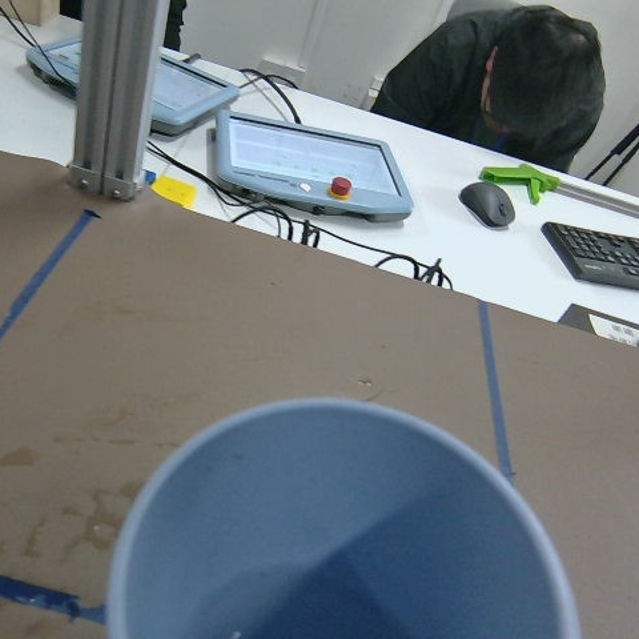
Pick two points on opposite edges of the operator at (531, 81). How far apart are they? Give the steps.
Actual size ≈ 42.6 cm
Endpoints: (416, 45), (603, 104)
Size in the image = √((603 − 416)² + (104 − 45)²) = 196 px
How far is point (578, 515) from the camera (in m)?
0.460
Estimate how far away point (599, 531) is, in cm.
45.3
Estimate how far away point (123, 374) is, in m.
0.450
